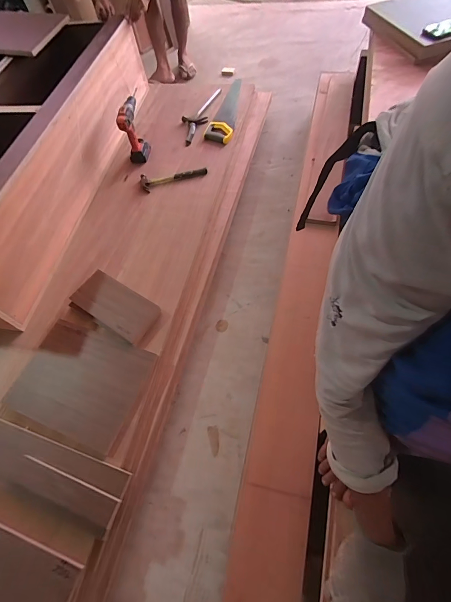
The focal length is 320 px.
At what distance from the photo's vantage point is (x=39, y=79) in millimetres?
1470

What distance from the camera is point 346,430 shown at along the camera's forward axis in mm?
358

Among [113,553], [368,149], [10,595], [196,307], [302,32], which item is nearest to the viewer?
[368,149]

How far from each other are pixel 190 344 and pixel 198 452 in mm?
333

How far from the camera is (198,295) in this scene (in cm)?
118.4

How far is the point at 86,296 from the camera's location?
1.082 m

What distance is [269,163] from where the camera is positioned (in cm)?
154.9

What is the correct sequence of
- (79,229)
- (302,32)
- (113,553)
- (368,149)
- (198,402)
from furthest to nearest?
(302,32), (79,229), (198,402), (113,553), (368,149)

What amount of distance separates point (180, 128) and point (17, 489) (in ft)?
5.102

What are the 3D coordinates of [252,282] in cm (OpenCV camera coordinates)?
(10.7, -7.4, 122.5)

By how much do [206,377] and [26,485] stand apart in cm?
55.4

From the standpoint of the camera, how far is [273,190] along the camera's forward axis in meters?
1.467

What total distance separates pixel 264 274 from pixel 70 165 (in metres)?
0.873

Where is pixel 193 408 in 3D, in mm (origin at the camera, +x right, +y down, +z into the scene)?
(-102, 345, 1017)

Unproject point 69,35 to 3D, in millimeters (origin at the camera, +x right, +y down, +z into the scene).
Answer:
(-728, -1237, 1472)

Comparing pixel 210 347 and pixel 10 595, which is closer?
pixel 10 595

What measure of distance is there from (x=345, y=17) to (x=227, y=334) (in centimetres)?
225.8

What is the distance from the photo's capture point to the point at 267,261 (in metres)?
1.269

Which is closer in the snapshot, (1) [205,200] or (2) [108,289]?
(2) [108,289]

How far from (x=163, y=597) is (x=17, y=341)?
0.852 m

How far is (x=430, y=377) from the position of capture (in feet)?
0.703

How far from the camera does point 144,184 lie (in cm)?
138.1

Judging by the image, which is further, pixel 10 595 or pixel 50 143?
pixel 50 143
